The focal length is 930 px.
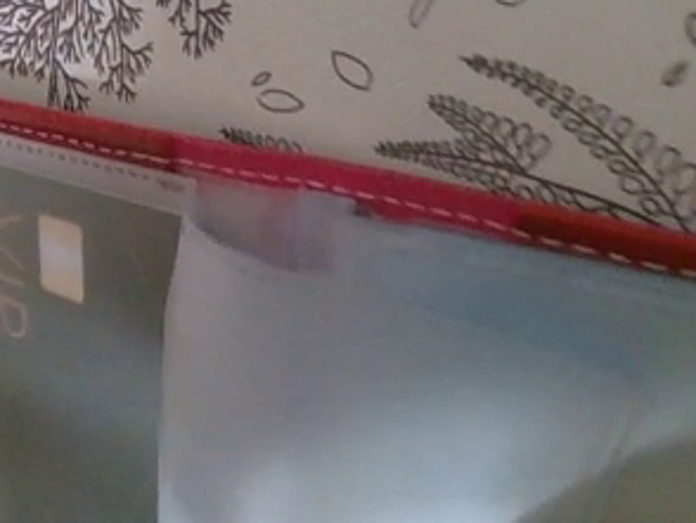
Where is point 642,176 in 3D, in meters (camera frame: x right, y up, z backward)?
(0.026, 0.008, -0.087)

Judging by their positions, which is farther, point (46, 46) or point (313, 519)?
point (46, 46)

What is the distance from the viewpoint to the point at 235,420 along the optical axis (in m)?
0.104

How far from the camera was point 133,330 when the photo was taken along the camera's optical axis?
11.8 centimetres

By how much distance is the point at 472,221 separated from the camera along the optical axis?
0.311 ft

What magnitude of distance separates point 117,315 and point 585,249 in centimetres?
6.0

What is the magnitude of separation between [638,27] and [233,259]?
46 mm

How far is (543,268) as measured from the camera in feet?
0.292

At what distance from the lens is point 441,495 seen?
9.8 cm

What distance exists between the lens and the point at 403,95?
9.7cm

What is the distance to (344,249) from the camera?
0.097 m

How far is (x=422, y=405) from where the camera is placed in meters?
0.096

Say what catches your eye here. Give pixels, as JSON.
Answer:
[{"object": "clear pocket leaf", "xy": [379, 479]}]

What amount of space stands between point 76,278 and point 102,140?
19mm

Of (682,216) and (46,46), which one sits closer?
(682,216)

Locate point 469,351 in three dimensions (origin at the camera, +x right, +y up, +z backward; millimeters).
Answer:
(11, -9, -93)

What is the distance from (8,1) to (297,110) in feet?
0.169
